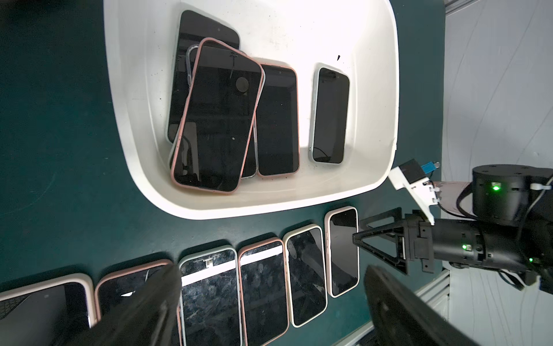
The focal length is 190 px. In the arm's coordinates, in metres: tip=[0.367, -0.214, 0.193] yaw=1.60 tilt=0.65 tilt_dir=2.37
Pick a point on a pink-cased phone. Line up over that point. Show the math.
Pink-cased phone: at (181, 127)
Going straight down, the gripper lands at: (208, 205)
Error right in the picture ~ -0.034 m
Error up in the picture ~ 0.085 m
Picture right, in the arm's axes = (cos(yaw), sin(yaw)) = (cos(1.60), sin(1.60)) = (-0.029, 1.000)
Picture up, in the arm's axes = (-sin(yaw), cos(yaw)) = (-1.000, -0.029)
Move = error right * picture right + error up * picture up = -0.034 * (-0.029, 1.000) + 0.085 * (-1.000, -0.029) = (-0.084, -0.036) m
Goal = tip + move = (0.367, -0.214) + (-0.084, -0.036) = (0.283, -0.250) m
Distance to move = sqrt((-0.084)**2 + (-0.036)**2) = 0.091 m
Already lined up (within 0.02 m)? 0.091 >= 0.02, so no
